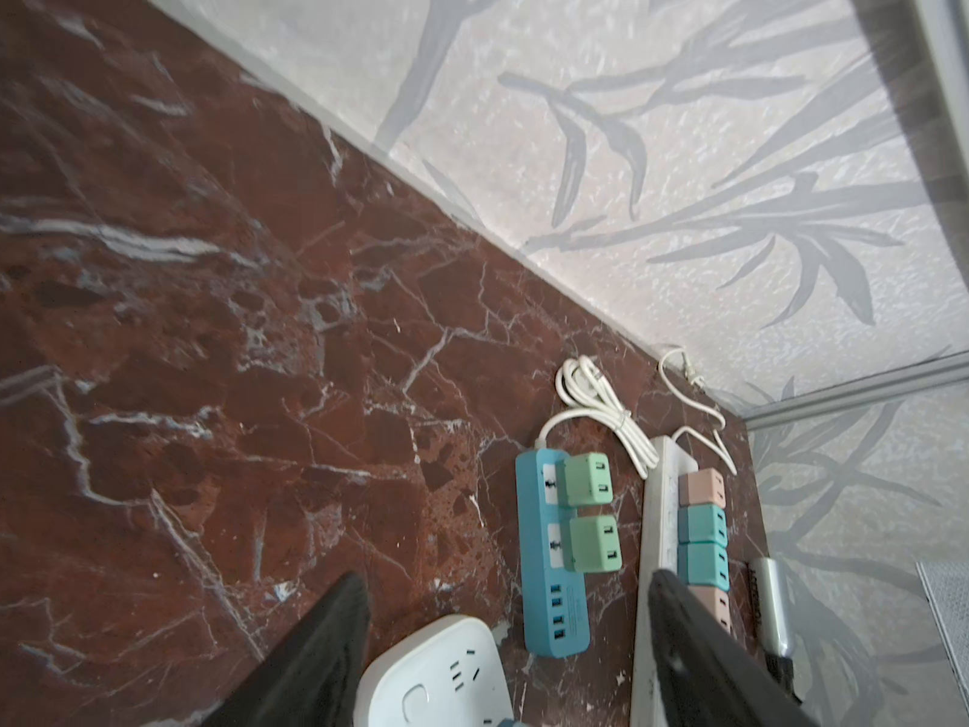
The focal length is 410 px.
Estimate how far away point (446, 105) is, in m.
0.407
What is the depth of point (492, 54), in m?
0.366
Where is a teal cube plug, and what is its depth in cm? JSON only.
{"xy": [589, 534], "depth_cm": 34.7}
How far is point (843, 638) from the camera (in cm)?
62.4
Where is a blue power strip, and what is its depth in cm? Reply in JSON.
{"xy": [556, 629], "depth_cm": 33.7}
